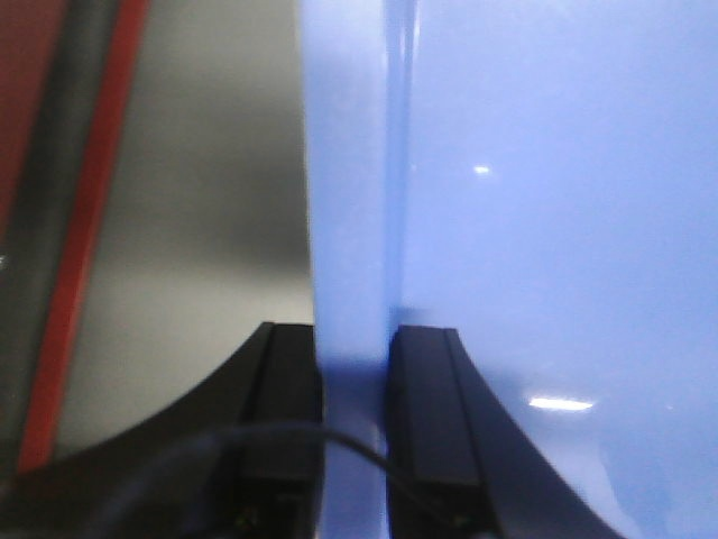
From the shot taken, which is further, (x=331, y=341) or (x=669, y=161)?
(x=669, y=161)

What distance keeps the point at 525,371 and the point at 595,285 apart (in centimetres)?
3.1

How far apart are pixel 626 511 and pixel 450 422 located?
0.384ft

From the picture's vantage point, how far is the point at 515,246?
0.15m

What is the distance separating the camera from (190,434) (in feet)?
0.25

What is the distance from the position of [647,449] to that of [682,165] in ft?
0.27

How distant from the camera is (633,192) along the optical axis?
14.4cm

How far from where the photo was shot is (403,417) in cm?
8.6

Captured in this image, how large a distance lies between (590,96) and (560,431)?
3.67 inches

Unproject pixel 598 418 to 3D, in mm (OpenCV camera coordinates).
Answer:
(73, 50, 161)

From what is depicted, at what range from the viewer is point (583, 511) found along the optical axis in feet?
0.22

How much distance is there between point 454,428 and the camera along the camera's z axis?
0.270 ft

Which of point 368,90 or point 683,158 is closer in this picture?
point 368,90

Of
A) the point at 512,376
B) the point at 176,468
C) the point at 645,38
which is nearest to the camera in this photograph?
the point at 176,468

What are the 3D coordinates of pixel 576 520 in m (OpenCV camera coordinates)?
(0.027, 0.032, 0.065)

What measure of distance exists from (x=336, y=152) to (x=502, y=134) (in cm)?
7.2

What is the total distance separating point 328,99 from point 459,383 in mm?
52

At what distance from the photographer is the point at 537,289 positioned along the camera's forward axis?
0.497ft

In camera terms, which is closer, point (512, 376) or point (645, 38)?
point (645, 38)

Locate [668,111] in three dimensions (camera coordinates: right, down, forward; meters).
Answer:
(0.078, -0.032, 0.136)

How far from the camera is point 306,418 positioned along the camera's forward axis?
0.09 meters

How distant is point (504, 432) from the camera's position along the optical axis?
0.275 feet

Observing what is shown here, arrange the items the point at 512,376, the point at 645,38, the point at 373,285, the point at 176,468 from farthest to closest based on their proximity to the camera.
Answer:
the point at 512,376 > the point at 645,38 > the point at 373,285 > the point at 176,468
